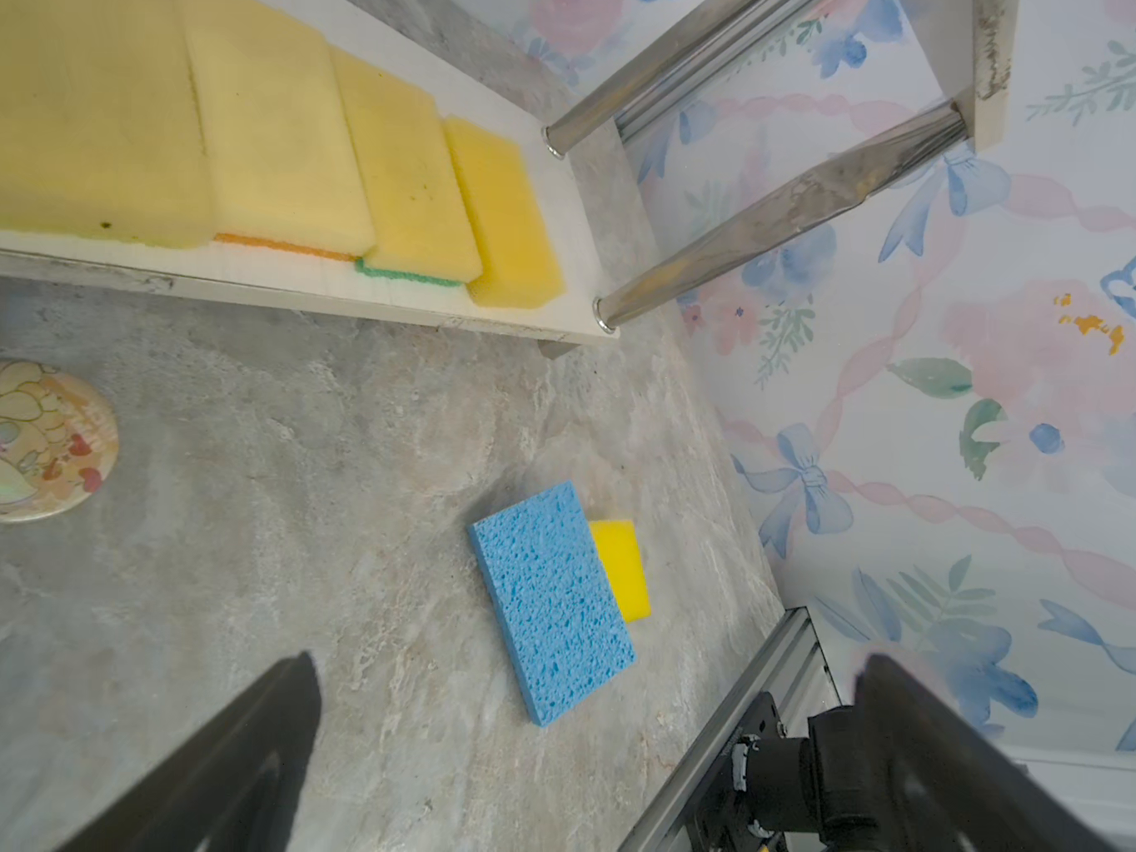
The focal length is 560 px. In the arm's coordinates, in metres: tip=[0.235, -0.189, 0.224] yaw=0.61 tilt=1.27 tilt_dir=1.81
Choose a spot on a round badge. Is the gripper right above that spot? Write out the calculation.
Round badge: pixel (12, 440)
Going straight down, the gripper lands at: (137, 760)
Offset right in the picture: about -0.079 m
Offset up in the picture: about 0.089 m
Picture right, in the arm's axes = (cos(yaw), sin(yaw)) = (cos(0.61), sin(0.61)) = (0.820, 0.573)
Picture up, in the arm's axes = (-sin(yaw), cos(yaw)) = (-0.573, 0.820)
Move = offset right * picture right + offset up * picture up = -0.079 * (0.820, 0.573) + 0.089 * (-0.573, 0.820) = (-0.116, 0.028) m
Goal = tip + move = (0.235, -0.189) + (-0.116, 0.028) = (0.119, -0.161) m
Distance to move = sqrt((-0.116)^2 + 0.028^2) = 0.119 m
Lined up (within 0.02 m)? 0.119 >= 0.02, so no
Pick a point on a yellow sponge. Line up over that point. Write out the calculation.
Yellow sponge: pixel (611, 530)
Going straight down, the gripper lands at: (137, 760)
Offset right in the picture: about 0.262 m
Offset up in the picture: about 0.149 m
Picture right, in the arm's axes = (cos(yaw), sin(yaw)) = (cos(0.61), sin(0.61)) = (0.820, 0.573)
Picture up, in the arm's axes = (-sin(yaw), cos(yaw)) = (-0.573, 0.820)
Move = offset right * picture right + offset up * picture up = 0.262 * (0.820, 0.573) + 0.149 * (-0.573, 0.820) = (0.129, 0.272) m
Goal = tip + move = (0.235, -0.189) + (0.129, 0.272) = (0.364, 0.083) m
Distance to move = sqrt(0.129^2 + 0.272^2) = 0.301 m
Lined up to begin with (within 0.02 m)? 0.301 >= 0.02, so no
